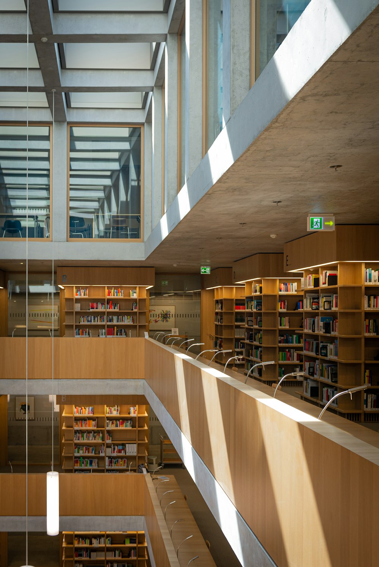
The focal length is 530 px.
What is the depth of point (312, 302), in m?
8.156
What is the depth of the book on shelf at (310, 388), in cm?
781.6
